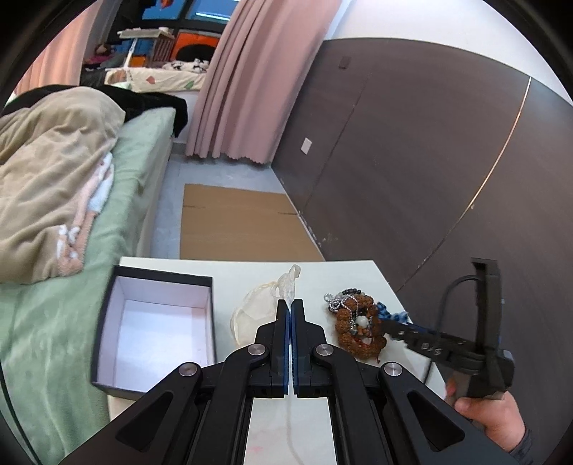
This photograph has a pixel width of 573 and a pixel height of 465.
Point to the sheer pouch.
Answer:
(255, 315)

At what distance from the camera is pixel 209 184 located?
126.9 centimetres

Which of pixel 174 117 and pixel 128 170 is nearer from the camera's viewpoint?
pixel 128 170

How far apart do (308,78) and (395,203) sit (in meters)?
1.244

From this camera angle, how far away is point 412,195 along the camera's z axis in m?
0.684

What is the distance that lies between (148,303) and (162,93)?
1.175m

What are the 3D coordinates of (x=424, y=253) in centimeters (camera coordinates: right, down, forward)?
(45.6, 1.4, 64.1)

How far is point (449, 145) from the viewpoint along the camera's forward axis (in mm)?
524

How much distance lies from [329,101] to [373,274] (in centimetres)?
115.3

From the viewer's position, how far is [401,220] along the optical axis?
728 mm

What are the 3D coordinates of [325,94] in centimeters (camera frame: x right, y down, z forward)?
(23.1, -95.8, 111.3)

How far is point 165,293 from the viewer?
20.1 cm

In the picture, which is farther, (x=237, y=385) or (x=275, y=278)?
(x=275, y=278)

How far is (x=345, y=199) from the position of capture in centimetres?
99.8

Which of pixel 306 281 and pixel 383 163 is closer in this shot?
pixel 306 281

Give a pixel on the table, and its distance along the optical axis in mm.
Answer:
(247, 275), 298 mm

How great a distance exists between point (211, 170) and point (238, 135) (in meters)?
0.324

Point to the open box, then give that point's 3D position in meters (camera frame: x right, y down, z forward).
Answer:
[158, 322], at (-0.139, 0.079, 0.197)

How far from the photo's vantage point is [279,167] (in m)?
1.639

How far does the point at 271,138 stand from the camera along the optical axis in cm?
147.8
